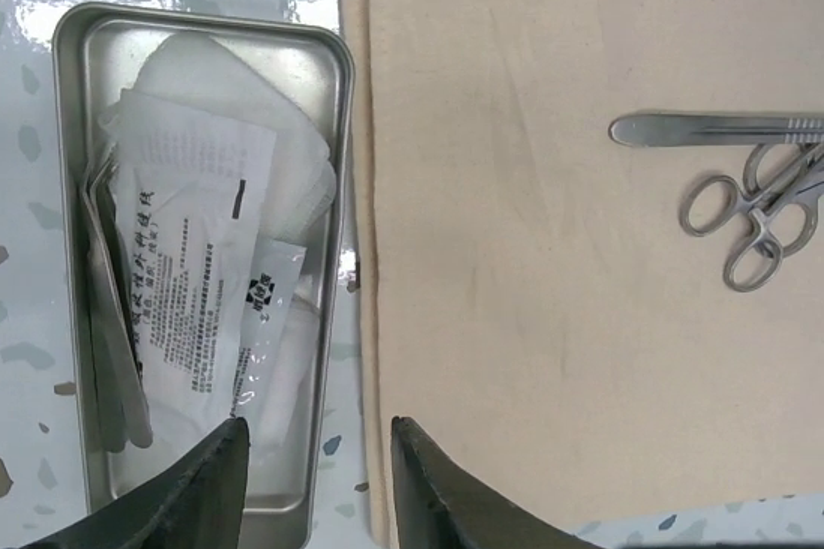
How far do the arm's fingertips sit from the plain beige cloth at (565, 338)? 0.145 m.
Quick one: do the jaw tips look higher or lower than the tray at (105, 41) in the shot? Lower.
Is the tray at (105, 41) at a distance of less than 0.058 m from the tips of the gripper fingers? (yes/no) No.
